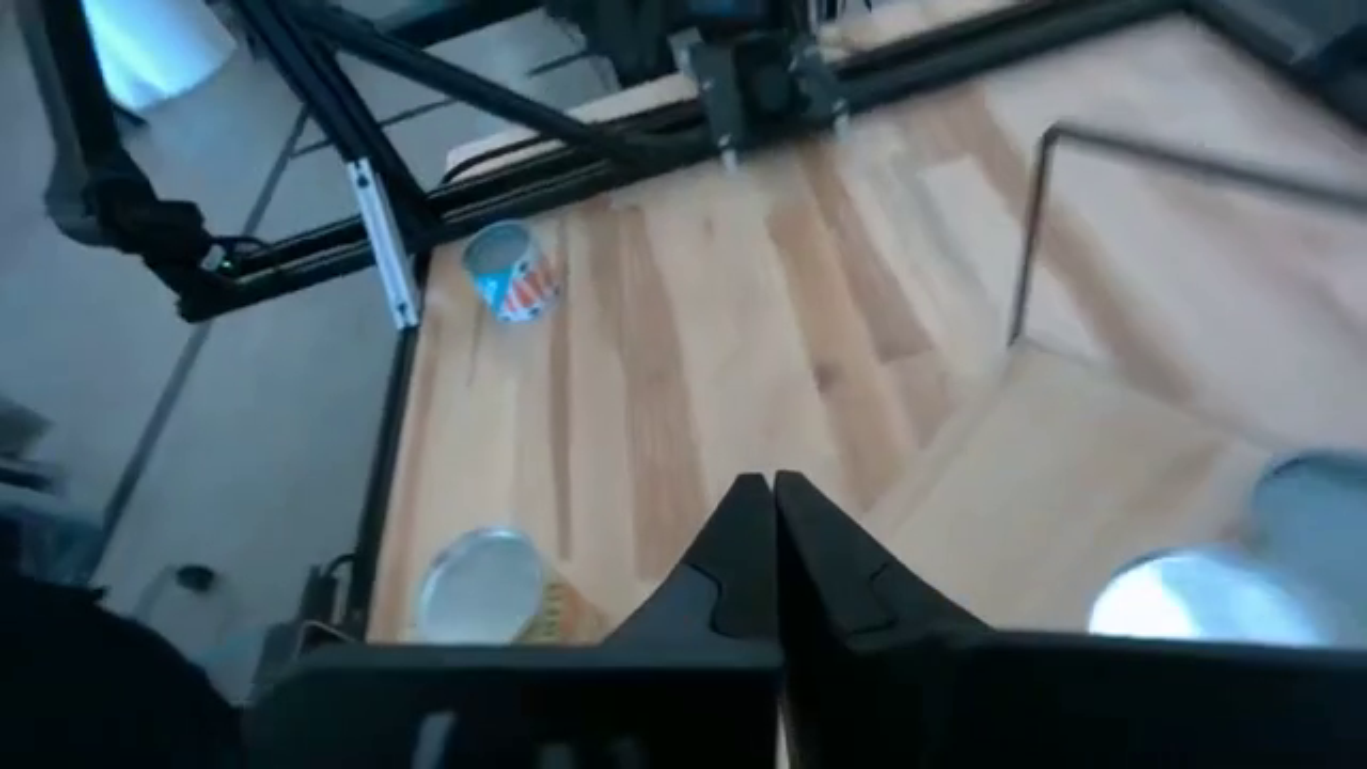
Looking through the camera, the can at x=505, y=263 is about 22 inches away.
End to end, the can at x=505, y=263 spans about 3 inches.
